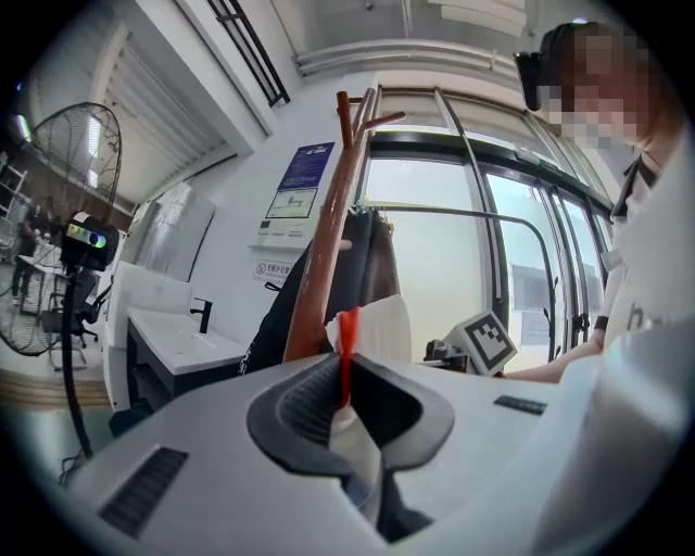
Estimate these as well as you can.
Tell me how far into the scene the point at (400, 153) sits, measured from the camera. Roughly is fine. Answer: That's 126 cm.
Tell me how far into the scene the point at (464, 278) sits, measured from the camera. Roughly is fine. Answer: That's 90 cm.
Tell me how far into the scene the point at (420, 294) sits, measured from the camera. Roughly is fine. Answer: That's 94 cm.
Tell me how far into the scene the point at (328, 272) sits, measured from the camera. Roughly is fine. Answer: That's 18 cm.
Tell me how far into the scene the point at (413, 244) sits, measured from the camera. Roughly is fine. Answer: That's 104 cm.
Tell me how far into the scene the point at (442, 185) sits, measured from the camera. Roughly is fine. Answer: That's 114 cm.
